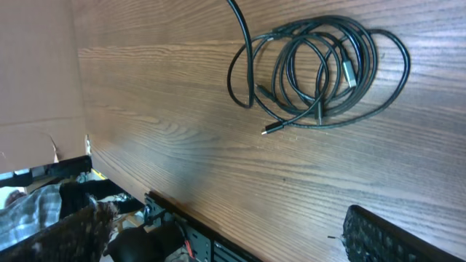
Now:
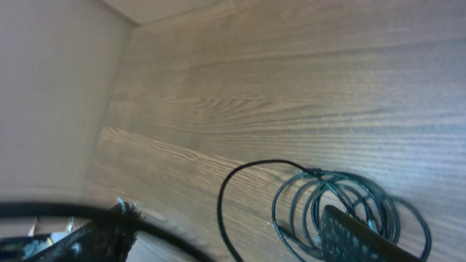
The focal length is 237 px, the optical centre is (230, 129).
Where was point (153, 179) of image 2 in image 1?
[138, 87]
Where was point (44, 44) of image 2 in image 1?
out of view
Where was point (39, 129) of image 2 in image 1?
[12, 64]
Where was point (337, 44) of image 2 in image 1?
out of view
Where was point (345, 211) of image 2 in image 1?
[320, 62]
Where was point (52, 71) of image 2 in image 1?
out of view
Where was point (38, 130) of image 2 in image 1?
[11, 65]
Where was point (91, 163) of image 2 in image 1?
[82, 90]
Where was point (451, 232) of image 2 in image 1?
[432, 50]
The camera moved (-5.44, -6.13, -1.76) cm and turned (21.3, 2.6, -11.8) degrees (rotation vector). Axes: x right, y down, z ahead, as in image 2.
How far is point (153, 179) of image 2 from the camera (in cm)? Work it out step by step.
In image 1: (138, 87)
Lens distortion: small
Without the rotation = (138, 87) rotated by (-21.3, -2.6, 11.8) degrees = (128, 156)
Disparity in x = 128 - 153 = -25 px
Pixels from centre = 128 - 230 = -102 px
Depth = (focal length * move right - pixels from centre * move ahead) / disparity = (237 * (-5.44) - (-102) * (-1.76)) / (-25) = (-1289.28 - 179.52) / (-25) = -1468.8 / (-25) = 58.8 cm
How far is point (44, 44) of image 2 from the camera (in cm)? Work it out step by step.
In image 1: out of view, so can't triangulate
Estimated depth ≈ 69.4 cm
